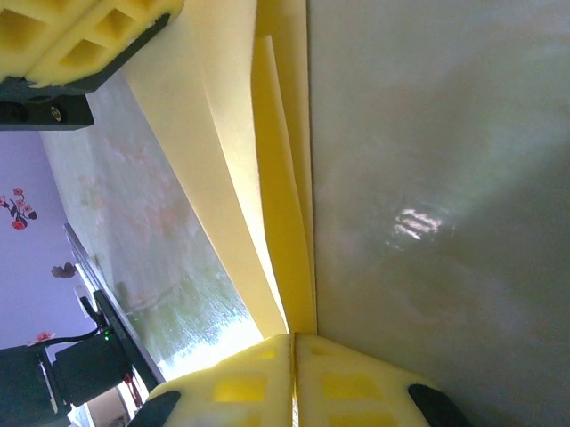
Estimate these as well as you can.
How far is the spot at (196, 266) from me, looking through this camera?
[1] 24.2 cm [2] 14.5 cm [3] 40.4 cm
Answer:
2
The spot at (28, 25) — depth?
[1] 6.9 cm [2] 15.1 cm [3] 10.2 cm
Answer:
1
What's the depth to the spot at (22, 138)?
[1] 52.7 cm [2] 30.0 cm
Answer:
1
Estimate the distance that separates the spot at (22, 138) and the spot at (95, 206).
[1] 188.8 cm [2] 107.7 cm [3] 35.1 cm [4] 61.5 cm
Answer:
3
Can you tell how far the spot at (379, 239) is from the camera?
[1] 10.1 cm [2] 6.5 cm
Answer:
2
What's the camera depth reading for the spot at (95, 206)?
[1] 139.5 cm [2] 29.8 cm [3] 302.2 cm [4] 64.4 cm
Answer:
2
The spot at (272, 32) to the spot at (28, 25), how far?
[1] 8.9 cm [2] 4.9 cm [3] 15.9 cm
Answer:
2
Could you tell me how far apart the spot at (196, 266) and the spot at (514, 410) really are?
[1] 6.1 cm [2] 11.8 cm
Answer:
2
